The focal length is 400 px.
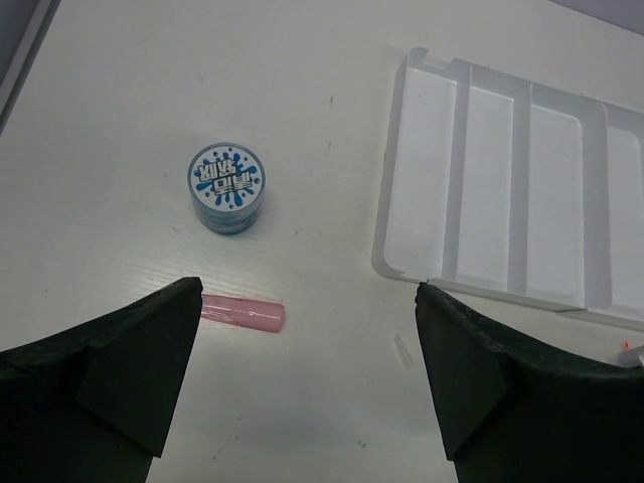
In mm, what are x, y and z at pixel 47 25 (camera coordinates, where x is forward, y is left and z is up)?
(393, 276, 221)

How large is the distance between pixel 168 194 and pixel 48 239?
0.110 metres

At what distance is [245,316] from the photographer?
366mm

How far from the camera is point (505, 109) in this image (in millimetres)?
489

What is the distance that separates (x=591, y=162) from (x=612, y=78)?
15.7 centimetres

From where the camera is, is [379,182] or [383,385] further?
[379,182]

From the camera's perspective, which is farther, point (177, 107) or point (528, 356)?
point (177, 107)

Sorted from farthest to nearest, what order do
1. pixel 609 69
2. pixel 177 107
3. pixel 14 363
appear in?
pixel 609 69
pixel 177 107
pixel 14 363

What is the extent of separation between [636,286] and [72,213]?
0.626 m

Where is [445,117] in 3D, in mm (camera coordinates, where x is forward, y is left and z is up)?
(467, -146, 152)

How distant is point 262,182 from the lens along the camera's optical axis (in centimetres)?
33.2

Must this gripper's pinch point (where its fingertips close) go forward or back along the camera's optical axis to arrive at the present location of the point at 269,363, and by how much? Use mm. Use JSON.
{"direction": "forward", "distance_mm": 218}

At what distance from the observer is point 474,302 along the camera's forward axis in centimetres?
42.6

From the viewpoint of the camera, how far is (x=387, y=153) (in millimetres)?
439

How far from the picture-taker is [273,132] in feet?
1.375

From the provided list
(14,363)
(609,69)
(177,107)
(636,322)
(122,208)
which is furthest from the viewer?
(609,69)

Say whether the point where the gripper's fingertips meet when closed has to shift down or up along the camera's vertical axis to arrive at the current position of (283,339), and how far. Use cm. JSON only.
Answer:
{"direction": "down", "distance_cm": 7.3}

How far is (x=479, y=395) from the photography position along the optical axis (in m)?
0.087

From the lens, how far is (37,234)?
0.349 m

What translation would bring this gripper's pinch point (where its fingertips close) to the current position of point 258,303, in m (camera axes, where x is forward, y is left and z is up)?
(0.223, 0.054, -0.038)

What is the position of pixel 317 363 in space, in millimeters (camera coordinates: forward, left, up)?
(377, 4, -113)

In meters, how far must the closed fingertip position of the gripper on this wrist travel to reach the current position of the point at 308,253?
0.250

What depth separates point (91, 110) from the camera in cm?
38.3

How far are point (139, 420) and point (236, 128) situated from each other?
354mm

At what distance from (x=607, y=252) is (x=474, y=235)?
15.2cm

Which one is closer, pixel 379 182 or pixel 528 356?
pixel 528 356

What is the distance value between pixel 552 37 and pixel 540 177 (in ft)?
0.715
